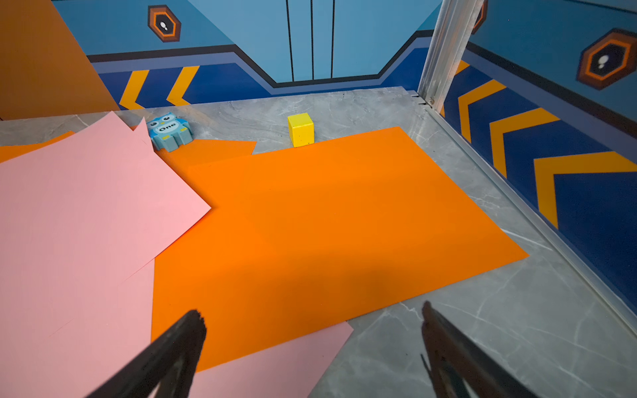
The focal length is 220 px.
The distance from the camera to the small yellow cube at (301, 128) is 296 mm.
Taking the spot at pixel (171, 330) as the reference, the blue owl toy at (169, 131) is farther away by 235 mm.
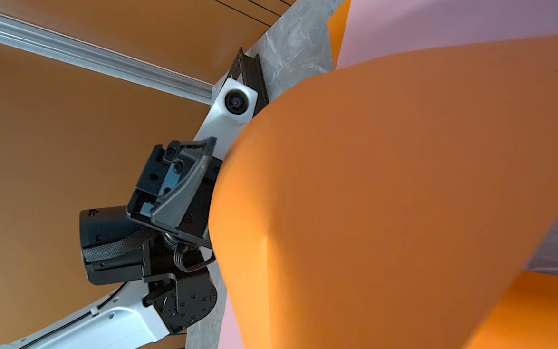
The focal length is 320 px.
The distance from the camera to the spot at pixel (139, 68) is 836 mm.
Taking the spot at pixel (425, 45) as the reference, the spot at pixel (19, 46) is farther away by 418 mm.
